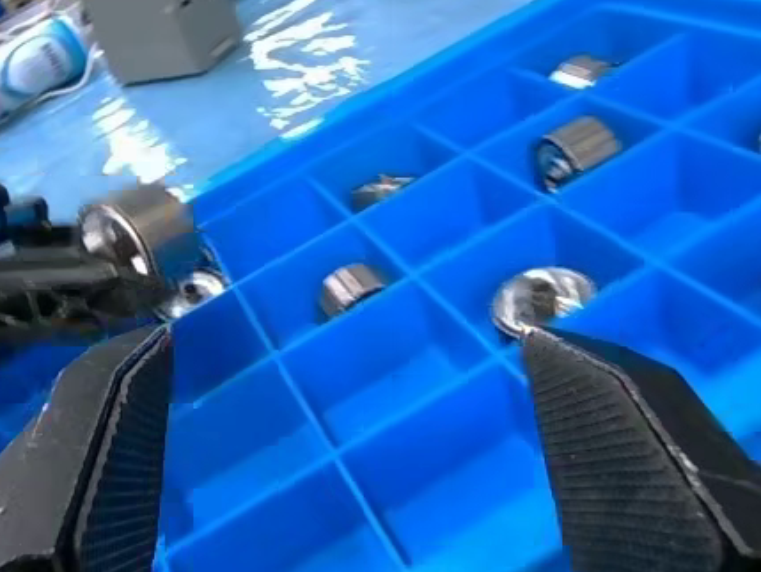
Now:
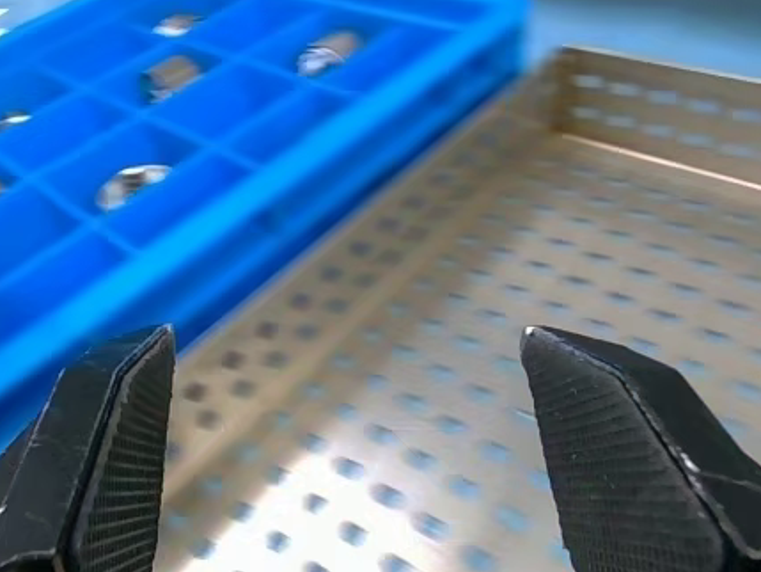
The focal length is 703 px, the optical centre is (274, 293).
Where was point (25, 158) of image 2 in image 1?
[404, 244]
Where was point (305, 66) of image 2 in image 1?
out of view
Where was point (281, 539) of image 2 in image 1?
out of view
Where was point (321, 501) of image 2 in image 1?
out of view
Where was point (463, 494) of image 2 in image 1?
out of view
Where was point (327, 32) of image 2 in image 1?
out of view
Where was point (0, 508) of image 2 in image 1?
on the gripper
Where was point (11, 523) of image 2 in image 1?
on the gripper
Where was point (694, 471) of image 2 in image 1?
on the gripper
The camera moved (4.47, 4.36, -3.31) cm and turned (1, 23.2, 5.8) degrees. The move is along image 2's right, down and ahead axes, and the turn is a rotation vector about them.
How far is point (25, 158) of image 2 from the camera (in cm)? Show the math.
Same point in image 1: (404, 244)
Lens distortion: small
With the camera's turn undone = (404, 244) rotated by (-1, -23.2, -5.8) degrees = (111, 258)
Disparity in y = 258 - 158 = 100 px
Pixels from centre = 258 - 293 = -35 px
Depth = (focal length * move down - pixels from centre * move ahead) / disparity = (703 * 4.36 - (-35) * (-3.31)) / 100 = (3065.08 - 115.85) / 100 = 2949.23 / 100 = 29.5 cm
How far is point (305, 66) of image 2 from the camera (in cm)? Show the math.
Same point in image 1: out of view, so can't triangulate
Depth ~ 31.5 cm
